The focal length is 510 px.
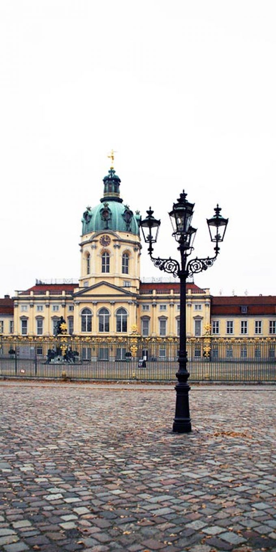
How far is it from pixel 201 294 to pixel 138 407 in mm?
49932

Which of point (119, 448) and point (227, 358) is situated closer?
point (119, 448)

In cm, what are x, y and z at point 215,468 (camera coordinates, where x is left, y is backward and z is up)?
(-126, -821, -312)

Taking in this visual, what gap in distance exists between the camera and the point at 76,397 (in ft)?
61.3

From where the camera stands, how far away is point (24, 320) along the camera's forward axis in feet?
232

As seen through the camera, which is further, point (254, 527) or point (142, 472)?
point (142, 472)

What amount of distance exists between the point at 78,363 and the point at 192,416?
1576 centimetres

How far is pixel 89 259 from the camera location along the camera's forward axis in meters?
67.6

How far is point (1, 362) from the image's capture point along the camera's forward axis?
2850 centimetres

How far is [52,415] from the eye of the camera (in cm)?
1381

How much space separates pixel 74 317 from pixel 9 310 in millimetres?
12890

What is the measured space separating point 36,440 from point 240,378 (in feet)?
54.6

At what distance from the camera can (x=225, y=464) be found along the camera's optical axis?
8508mm

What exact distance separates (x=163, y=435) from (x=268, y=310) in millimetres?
56586

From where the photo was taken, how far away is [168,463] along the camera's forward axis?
8.53 metres

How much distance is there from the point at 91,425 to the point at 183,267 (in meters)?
4.38

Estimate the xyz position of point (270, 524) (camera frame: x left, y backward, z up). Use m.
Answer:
(-1.52, -5.80, -2.84)

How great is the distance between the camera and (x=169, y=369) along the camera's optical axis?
2723 cm

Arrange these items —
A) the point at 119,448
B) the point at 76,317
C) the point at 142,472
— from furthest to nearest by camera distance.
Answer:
1. the point at 76,317
2. the point at 119,448
3. the point at 142,472

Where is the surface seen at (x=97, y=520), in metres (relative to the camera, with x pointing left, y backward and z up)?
(0.47, -5.92, -2.85)

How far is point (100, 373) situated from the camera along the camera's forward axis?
27188mm

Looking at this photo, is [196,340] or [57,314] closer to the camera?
[196,340]

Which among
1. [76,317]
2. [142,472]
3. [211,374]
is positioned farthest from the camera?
[76,317]
